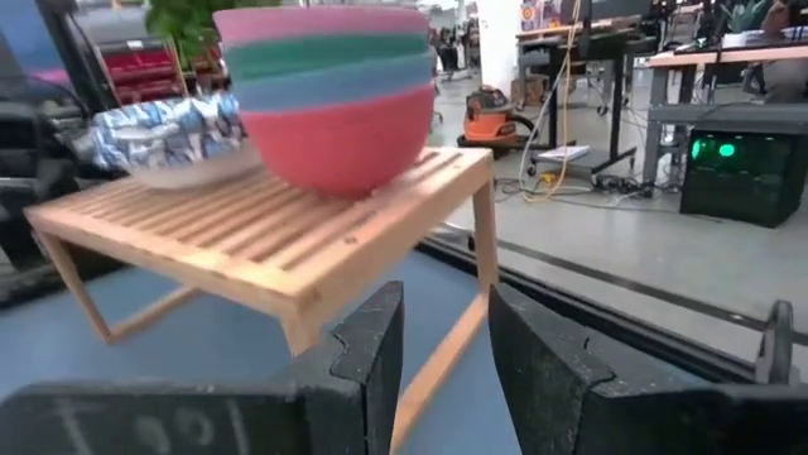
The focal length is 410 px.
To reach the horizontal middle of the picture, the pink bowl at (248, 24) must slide right.
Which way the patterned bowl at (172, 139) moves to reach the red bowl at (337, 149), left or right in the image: right.
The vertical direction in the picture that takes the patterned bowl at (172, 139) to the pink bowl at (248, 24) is up.
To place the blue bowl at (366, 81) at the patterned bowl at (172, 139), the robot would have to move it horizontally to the left in the image.
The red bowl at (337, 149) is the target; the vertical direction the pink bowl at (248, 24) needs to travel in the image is down.
